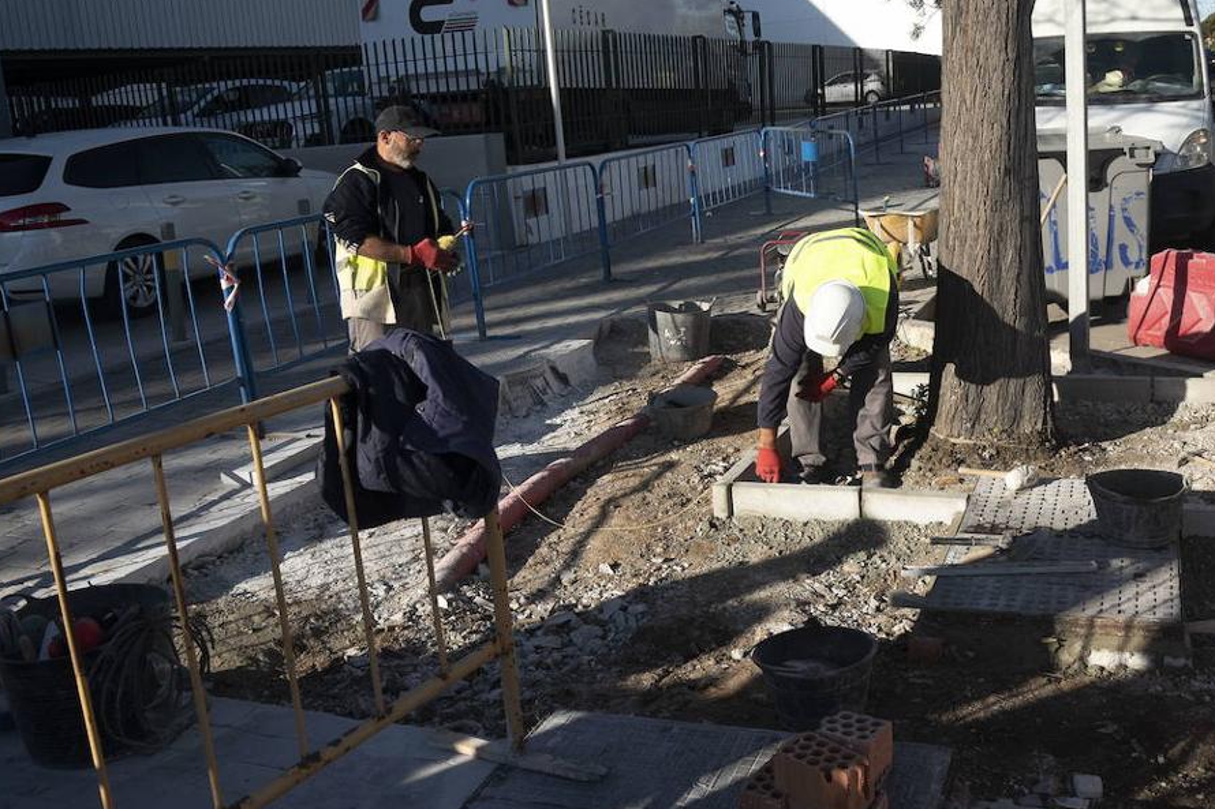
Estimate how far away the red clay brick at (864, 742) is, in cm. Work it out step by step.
Opposite edges: (826, 717), (886, 774)
True span: about 22.1 cm
Apparent span = sqrt((886 - 826)^2 + (774 - 717)^2) = 83 px
Focal length: about 1210 px
Depth = focal length * true span / apparent span = 1210 * 22.1 / 83 = 322.2 cm
